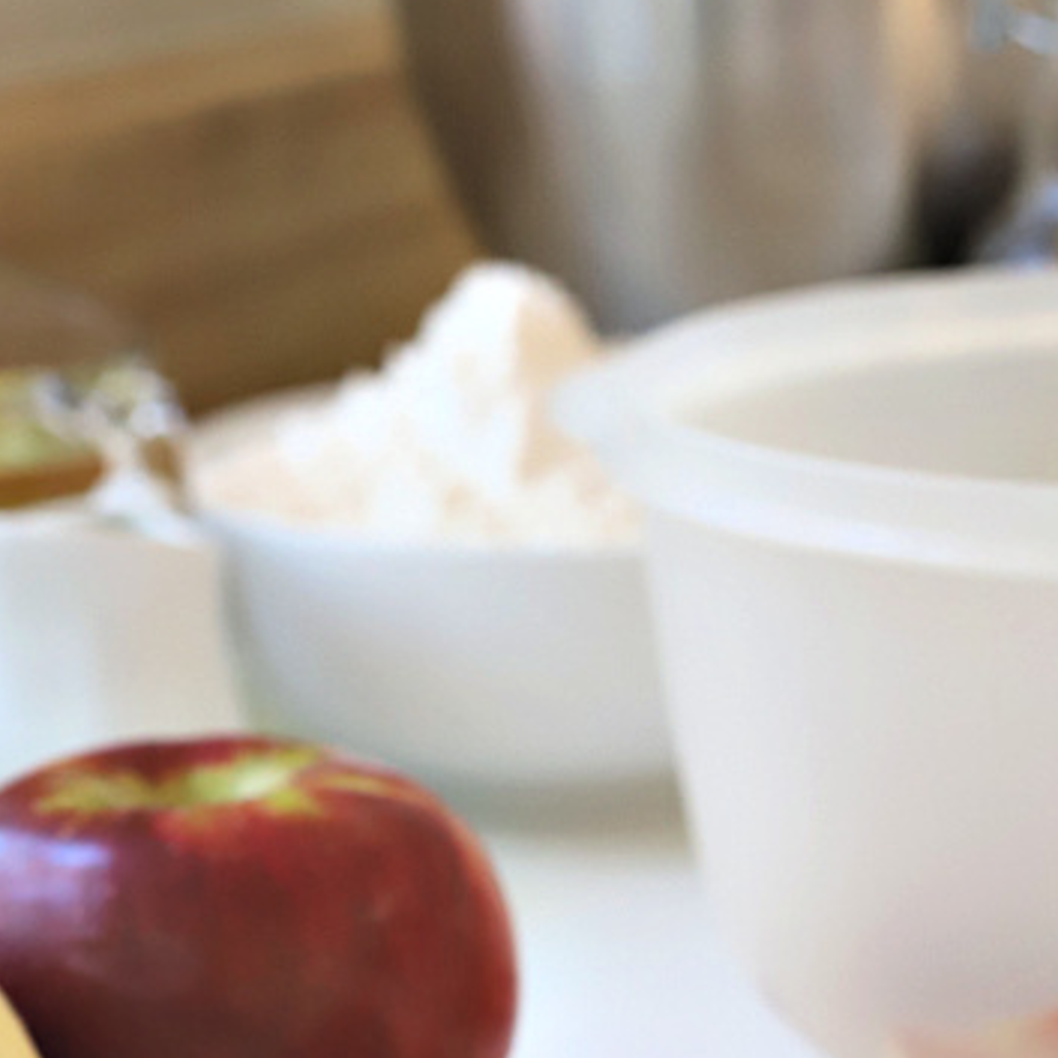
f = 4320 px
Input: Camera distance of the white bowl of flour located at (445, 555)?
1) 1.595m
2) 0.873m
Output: 2)
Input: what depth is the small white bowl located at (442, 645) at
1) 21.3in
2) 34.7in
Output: 2)
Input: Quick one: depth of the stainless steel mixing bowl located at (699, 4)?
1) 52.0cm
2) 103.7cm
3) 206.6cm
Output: 2)
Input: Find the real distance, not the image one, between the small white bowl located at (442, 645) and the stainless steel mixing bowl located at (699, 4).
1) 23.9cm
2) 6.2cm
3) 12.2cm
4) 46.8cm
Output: 1)
